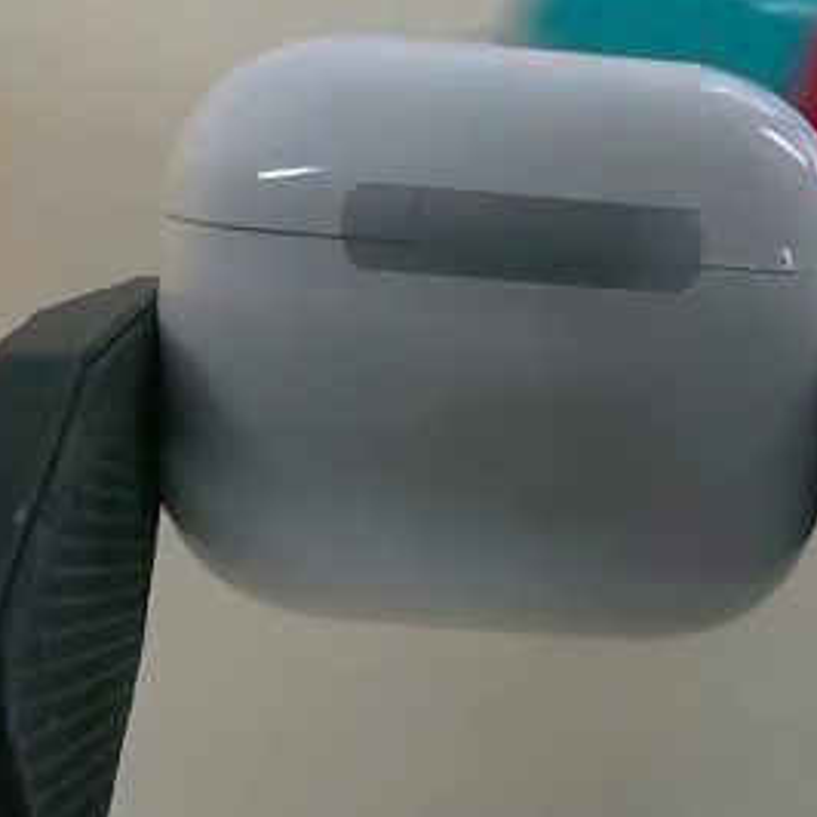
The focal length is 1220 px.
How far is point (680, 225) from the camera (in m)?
0.084
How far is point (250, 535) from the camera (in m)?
0.089
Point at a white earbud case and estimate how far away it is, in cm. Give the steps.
Location: (508, 327)
Endpoints: (478, 629), (523, 50)
Size in the image = √((523 - 478)² + (629 - 50)²) = 581 px
Actual size ≈ 4.3 cm
Depth = focal length · actual size / size in the image = 1220 · 4.3 / 581 = 9.0 cm
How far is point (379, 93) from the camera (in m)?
0.087
